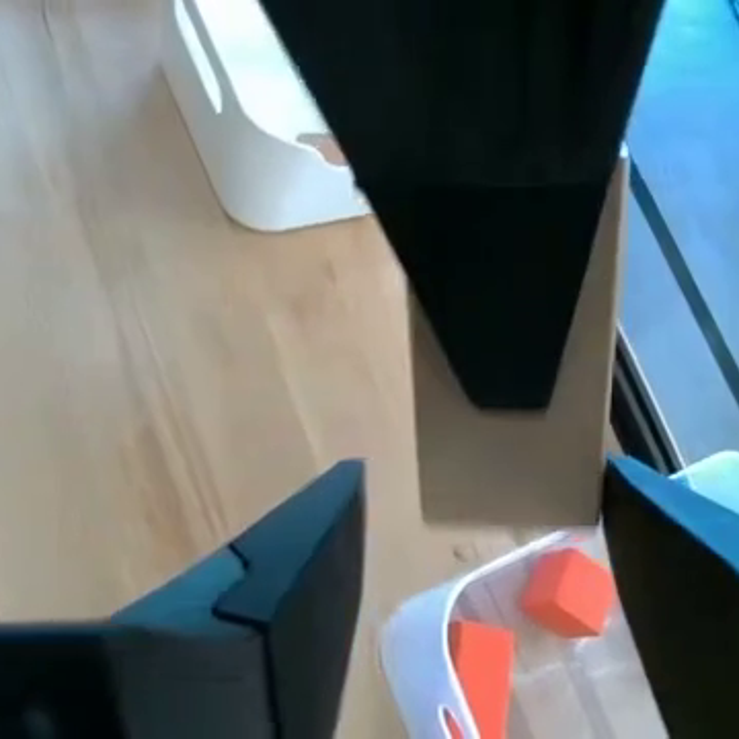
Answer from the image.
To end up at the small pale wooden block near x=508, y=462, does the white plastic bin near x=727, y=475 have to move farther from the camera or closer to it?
closer
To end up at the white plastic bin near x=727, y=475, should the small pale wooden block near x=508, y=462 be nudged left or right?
right
